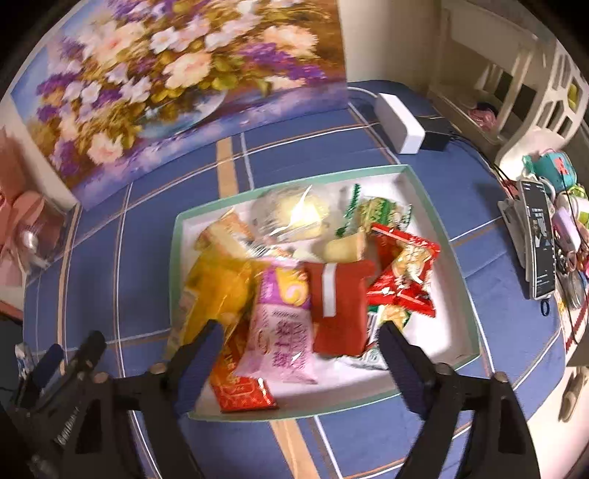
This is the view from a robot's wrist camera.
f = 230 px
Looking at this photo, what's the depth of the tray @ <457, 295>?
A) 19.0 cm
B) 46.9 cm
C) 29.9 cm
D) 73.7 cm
A) 19.0 cm
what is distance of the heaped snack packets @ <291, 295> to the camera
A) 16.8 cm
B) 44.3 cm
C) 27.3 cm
A) 16.8 cm
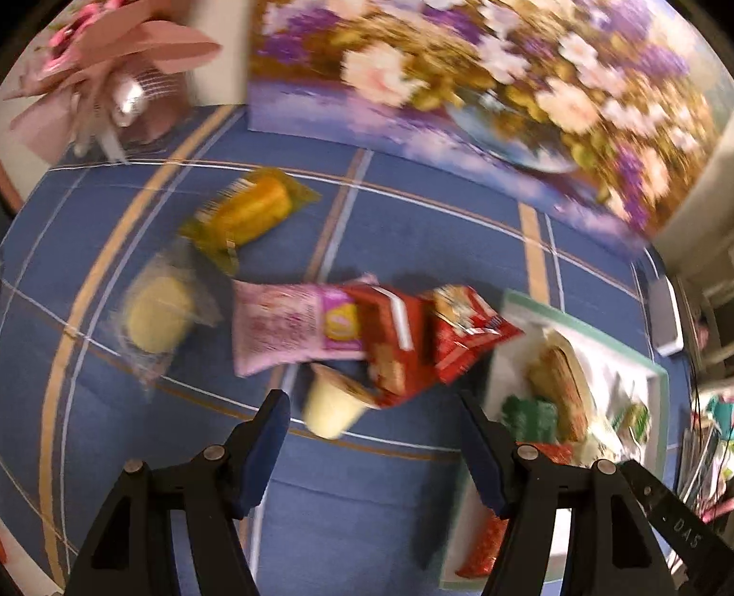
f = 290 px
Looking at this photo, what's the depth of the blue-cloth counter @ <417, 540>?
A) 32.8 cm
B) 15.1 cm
B) 15.1 cm
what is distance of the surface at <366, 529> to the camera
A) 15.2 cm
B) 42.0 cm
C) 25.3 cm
A) 15.2 cm
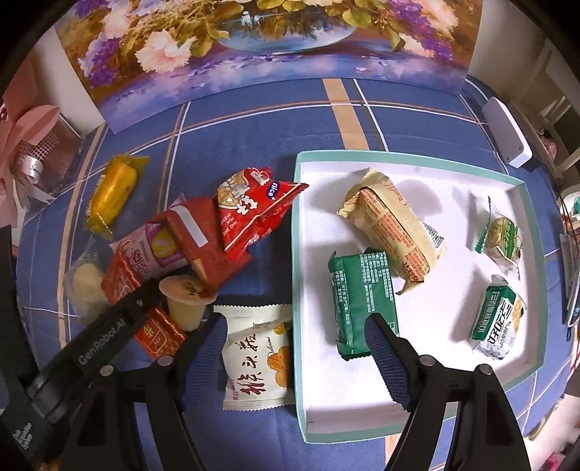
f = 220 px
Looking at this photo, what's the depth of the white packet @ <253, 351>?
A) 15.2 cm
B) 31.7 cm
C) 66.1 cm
A) 15.2 cm
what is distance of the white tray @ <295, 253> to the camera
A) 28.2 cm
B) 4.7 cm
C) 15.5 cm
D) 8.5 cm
C) 15.5 cm
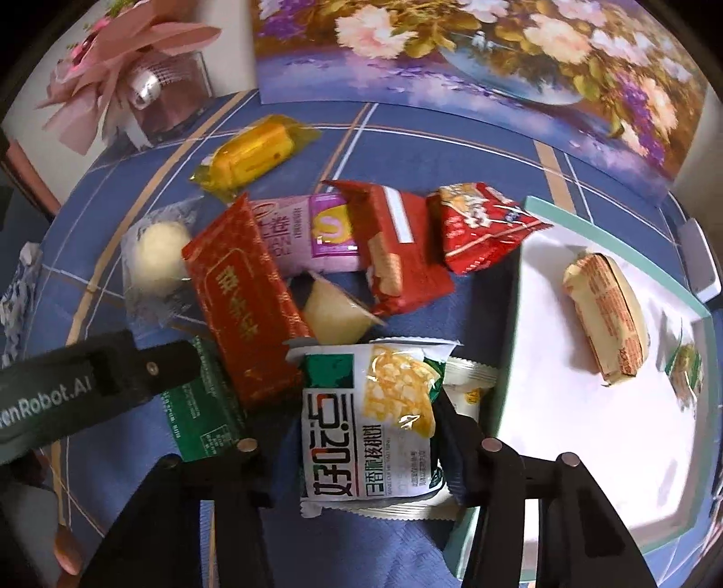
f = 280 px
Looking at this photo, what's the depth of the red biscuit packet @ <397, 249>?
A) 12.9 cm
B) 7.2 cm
A) 12.9 cm
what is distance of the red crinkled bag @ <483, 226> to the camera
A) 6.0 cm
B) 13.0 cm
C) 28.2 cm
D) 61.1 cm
B) 13.0 cm
